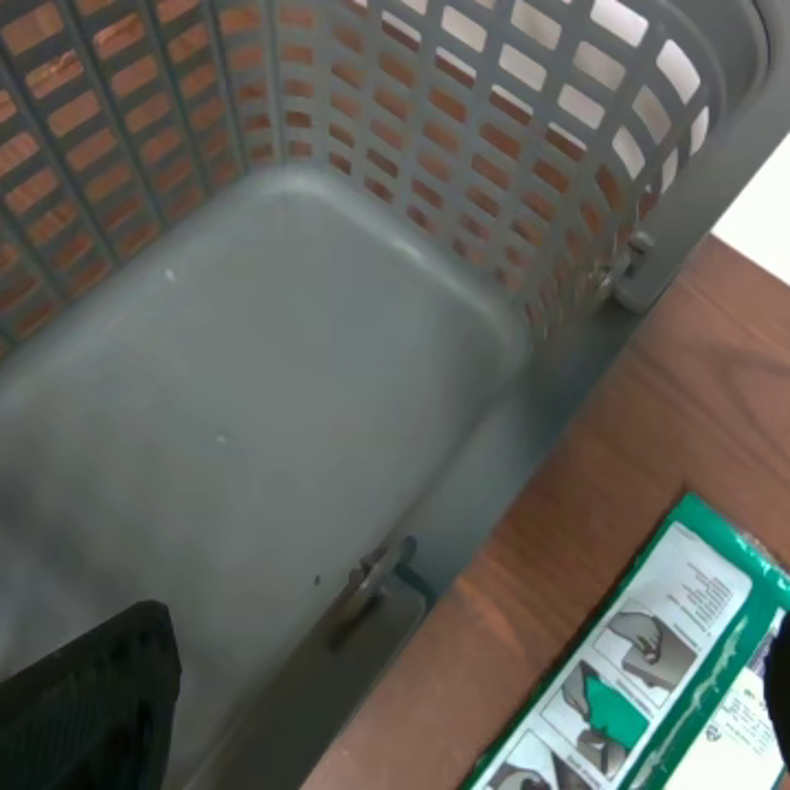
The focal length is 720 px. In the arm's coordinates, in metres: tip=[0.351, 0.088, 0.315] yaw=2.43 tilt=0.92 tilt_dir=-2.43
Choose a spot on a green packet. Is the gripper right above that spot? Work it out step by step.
Green packet: at (644, 716)
Going straight down, the gripper lands at: (362, 714)
Offset right in the image ≈ 0.154 m
Offset up in the image ≈ 0.001 m
Image right, in the arm's axes = (cos(yaw), sin(yaw)) = (cos(2.43), sin(2.43)) = (-0.757, 0.653)
Image up, in the arm's axes = (-sin(yaw), cos(yaw)) = (-0.653, -0.757)
Move = offset right × image right + offset up × image up = 0.154 × (-0.757, 0.653) + 0.001 × (-0.653, -0.757) = (-0.117, 0.100) m
Goal = tip + move = (0.351, 0.088) + (-0.117, 0.100) = (0.234, 0.188) m
Length of the move = √((-0.117)² + 0.100²) = 0.154 m
Lined up (within 0.02 m)? 0.154 ≥ 0.02, so no
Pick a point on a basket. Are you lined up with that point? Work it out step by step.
Basket: at (420, 174)
Going straight down, the gripper lands at: (362, 714)
Offset right in the image ≈ 0.006 m
Offset up in the image ≈ 0.282 m
Image right, in the arm's axes = (cos(yaw), sin(yaw)) = (cos(2.43), sin(2.43)) = (-0.757, 0.653)
Image up, in the arm's axes = (-sin(yaw), cos(yaw)) = (-0.653, -0.757)
Move = offset right × image right + offset up × image up = 0.006 × (-0.757, 0.653) + 0.282 × (-0.653, -0.757) = (-0.189, -0.210) m
Goal = tip + move = (0.351, 0.088) + (-0.189, -0.210) = (0.162, -0.122) m
Length of the move = √((-0.189)² + (-0.210)²) = 0.283 m
Lined up (within 0.02 m)? 0.283 ≥ 0.02, so no
